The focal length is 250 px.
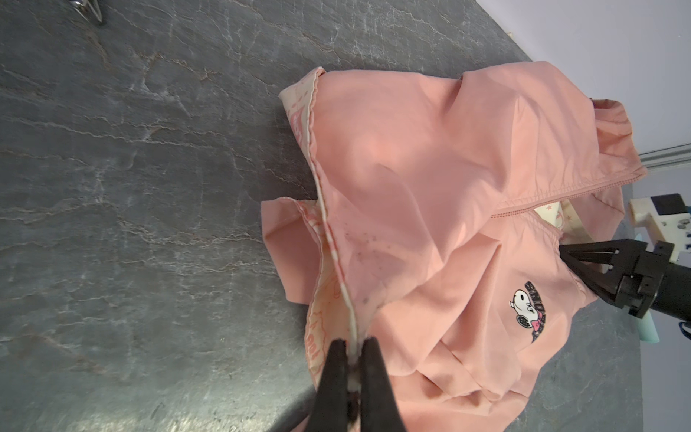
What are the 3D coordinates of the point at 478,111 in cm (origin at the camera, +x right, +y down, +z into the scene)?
(13.2, -9.7, 24.4)

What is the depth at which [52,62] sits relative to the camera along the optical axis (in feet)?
0.49

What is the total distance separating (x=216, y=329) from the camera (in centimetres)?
17.4

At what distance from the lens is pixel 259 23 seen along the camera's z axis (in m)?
0.21

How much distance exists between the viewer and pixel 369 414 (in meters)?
0.06

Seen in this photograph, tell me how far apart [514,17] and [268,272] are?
520 mm

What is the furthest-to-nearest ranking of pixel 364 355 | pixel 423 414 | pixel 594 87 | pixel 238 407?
1. pixel 594 87
2. pixel 423 414
3. pixel 238 407
4. pixel 364 355

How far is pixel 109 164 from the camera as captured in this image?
15.6 cm

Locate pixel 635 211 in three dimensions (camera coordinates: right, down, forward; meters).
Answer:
(0.390, -0.006, 0.329)

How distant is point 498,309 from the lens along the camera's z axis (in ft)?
0.87

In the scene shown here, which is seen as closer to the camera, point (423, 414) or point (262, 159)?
point (262, 159)

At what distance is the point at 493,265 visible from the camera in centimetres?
23.7

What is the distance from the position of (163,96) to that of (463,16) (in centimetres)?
38.1

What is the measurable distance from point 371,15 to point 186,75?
0.20 meters

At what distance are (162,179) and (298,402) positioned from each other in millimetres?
181

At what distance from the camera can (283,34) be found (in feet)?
0.71

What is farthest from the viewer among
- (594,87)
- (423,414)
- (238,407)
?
(594,87)

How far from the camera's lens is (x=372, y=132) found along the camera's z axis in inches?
8.14

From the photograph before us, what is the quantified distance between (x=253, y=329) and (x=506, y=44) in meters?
0.50

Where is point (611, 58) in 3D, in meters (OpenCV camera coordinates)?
(0.466, -0.258, 0.427)

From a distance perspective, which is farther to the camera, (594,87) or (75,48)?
(594,87)

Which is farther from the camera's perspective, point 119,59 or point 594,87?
point 594,87

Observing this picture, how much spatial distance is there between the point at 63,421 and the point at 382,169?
236mm
